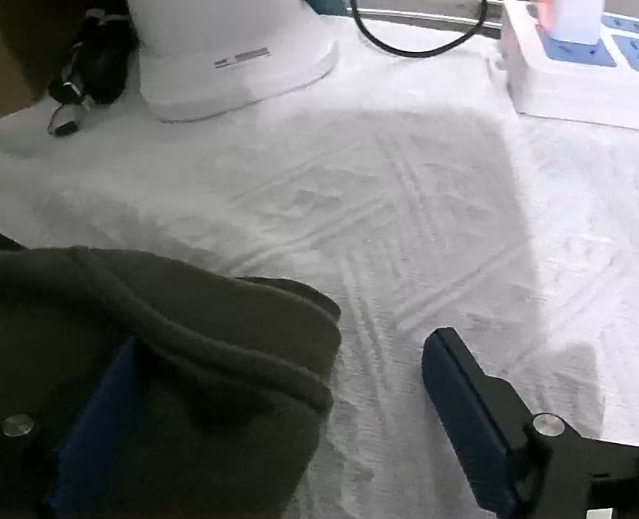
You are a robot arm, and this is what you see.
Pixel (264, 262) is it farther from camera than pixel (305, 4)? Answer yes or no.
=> no
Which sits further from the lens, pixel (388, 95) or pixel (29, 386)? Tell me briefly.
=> Probably pixel (388, 95).
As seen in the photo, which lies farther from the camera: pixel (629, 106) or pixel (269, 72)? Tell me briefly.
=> It's pixel (269, 72).
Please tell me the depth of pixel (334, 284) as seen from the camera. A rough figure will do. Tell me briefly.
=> Depth: 0.14 meters.
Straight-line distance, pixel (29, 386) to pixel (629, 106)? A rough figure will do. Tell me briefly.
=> Around 0.25 meters, point to point.
